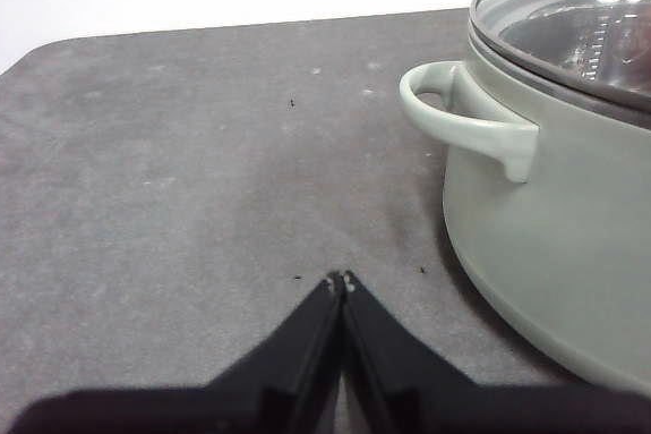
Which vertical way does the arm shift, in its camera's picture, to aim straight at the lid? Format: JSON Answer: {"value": "up"}
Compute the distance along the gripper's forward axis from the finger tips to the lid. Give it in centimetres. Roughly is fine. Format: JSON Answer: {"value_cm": 22}
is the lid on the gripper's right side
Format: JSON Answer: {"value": true}
